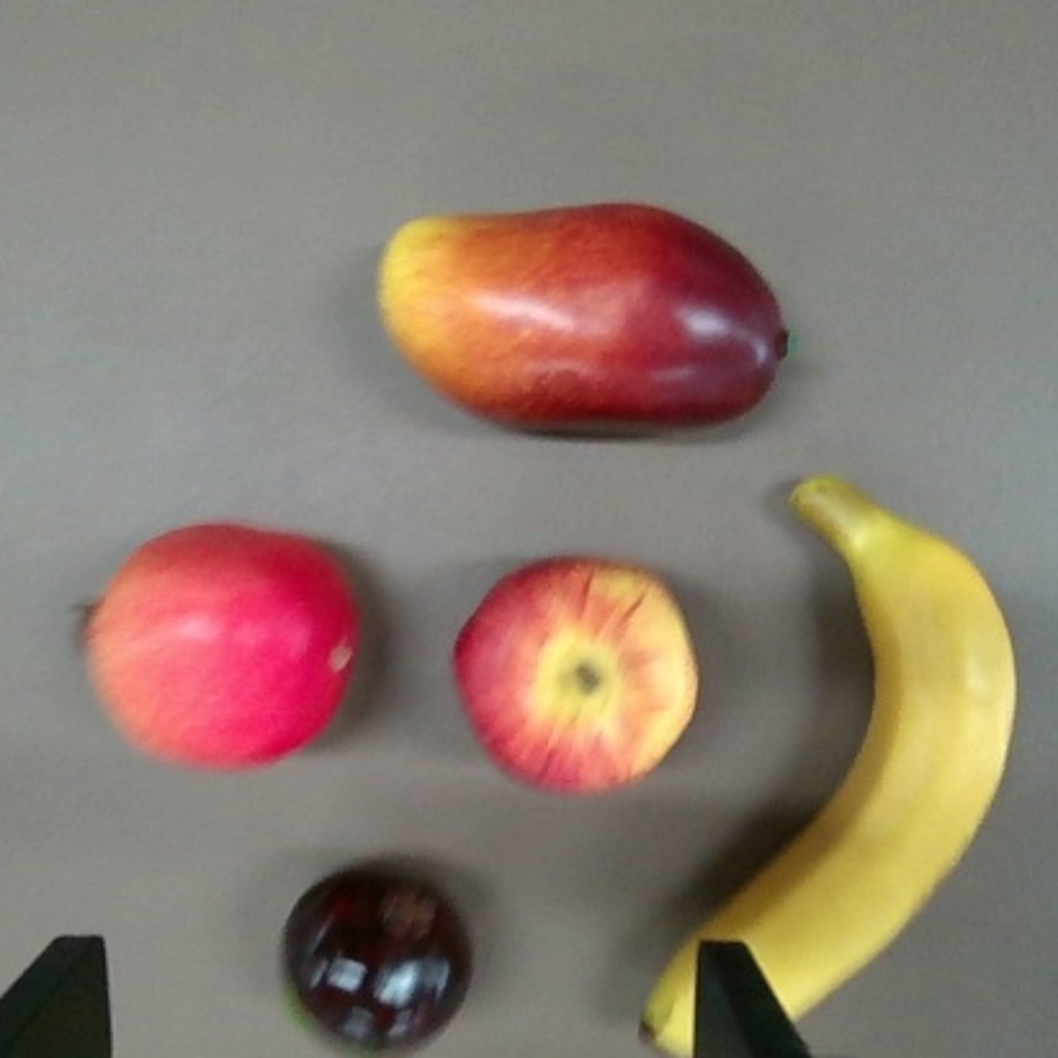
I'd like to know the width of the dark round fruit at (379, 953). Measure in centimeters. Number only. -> 5.8
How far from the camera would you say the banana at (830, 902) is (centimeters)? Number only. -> 30.4
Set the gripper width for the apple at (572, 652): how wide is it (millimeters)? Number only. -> 65
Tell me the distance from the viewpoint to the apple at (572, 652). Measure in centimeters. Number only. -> 27.4
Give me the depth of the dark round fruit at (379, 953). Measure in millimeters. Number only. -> 300
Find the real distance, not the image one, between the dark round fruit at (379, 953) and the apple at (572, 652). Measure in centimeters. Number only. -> 11.0
